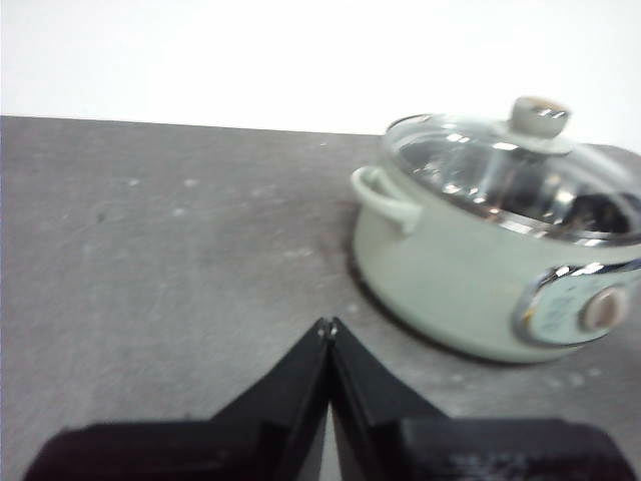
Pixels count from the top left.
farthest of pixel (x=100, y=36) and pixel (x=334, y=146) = pixel (x=334, y=146)
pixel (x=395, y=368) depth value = 37 cm
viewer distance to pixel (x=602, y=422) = 36 cm
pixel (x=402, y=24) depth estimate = 74 cm
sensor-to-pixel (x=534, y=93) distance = 91 cm
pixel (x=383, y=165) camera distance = 39 cm
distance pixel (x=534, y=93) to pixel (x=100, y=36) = 77 cm
